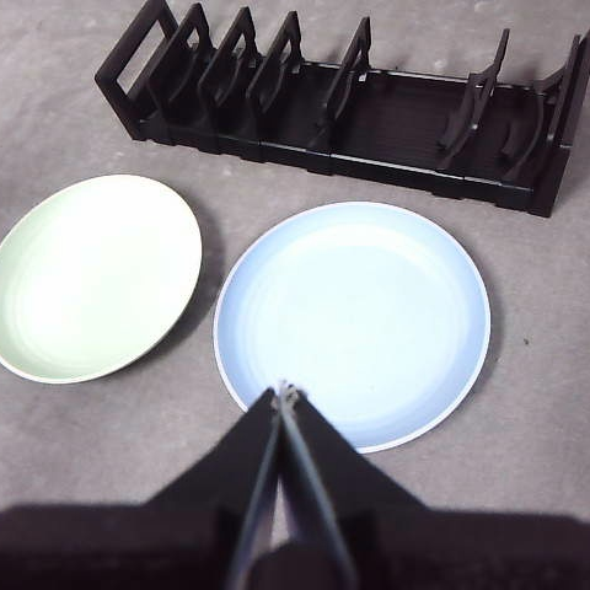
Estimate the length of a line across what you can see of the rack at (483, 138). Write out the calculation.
True size ~ 39.1 cm
Edges: (122, 38), (576, 123)
Size in pixels = sqrt((576 - 122)**2 + (123 - 38)**2) = 462 px
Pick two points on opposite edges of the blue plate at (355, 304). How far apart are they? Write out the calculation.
True size ~ 19.9 cm
Edges: (229, 275), (481, 365)
Size in pixels = sqrt((481 - 229)**2 + (365 - 275)**2) = 268 px
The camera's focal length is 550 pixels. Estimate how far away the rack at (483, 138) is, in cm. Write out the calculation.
Distance from the camera = focal length * true size / size in pixels = 550 * 39.1 / 462 = 46.5 cm
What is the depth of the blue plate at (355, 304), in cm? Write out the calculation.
Distance from the camera = focal length * true size / size in pixels = 550 * 19.9 / 268 = 40.8 cm
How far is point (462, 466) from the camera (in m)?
0.364
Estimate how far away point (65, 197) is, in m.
0.514
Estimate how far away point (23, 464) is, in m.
0.428
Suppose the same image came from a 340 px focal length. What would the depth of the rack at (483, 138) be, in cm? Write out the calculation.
Distance from the camera = focal length * true size / size in pixels = 340 * 39.1 / 462 = 28.8 cm
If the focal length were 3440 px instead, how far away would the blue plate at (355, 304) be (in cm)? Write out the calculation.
Distance from the camera = focal length * true size / size in pixels = 3440 * 19.9 / 268 = 255.4 cm
